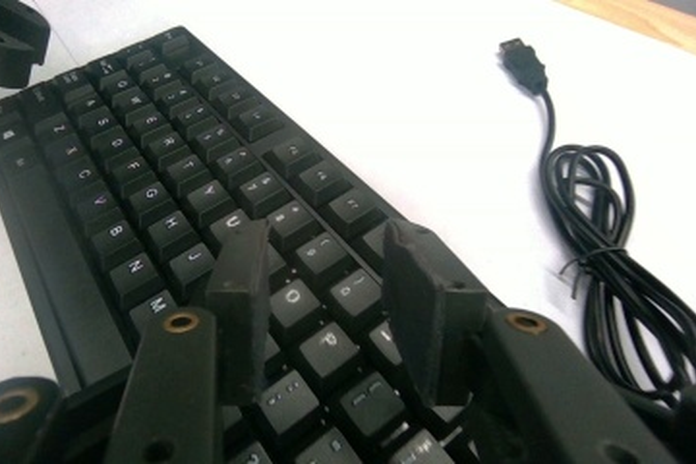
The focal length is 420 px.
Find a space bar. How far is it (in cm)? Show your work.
Position in the image: (97, 350)
Edge pixels: (45, 282), (85, 264)
Size in the image = √((85 − 45)² + (282 − 264)²) = 44 px
True size ≈ 1.5 cm
Distance = focal length × true size ÷ size in the image = 420 × 1.5 ÷ 44 = 14.3 cm
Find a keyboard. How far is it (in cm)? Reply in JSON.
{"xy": [144, 153], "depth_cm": 18.8}
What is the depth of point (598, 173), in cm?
18.3
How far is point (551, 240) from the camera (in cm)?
17.1
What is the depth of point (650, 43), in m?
0.255
